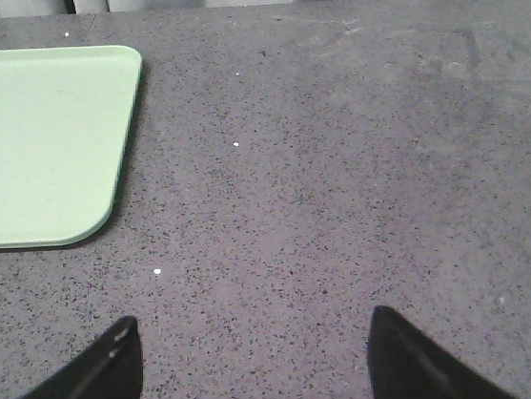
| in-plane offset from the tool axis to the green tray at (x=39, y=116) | 20.4 centimeters to the left, then 0.4 centimeters up |
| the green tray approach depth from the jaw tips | 34.9 centimeters |
